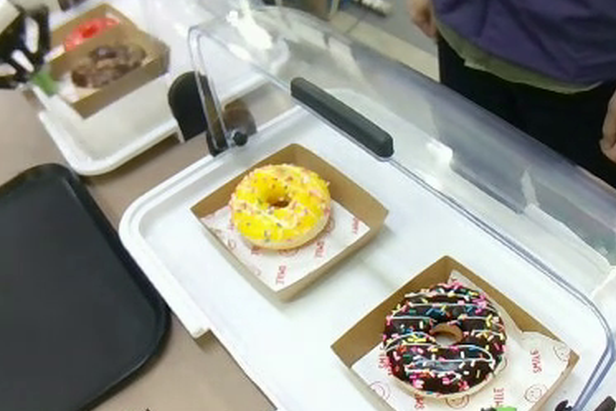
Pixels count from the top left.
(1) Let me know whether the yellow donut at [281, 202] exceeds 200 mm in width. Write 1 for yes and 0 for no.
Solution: 0
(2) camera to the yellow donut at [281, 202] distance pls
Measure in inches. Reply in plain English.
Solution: From the viewpoint of this photo, the yellow donut at [281, 202] is 21.9 in away.
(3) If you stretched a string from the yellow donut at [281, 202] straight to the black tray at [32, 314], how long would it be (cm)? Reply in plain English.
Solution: The distance of the yellow donut at [281, 202] from the black tray at [32, 314] is about 27.4 cm.
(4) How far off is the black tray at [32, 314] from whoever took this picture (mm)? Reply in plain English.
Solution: Seen from the camera, the black tray at [32, 314] lies at a depth of 527 mm.
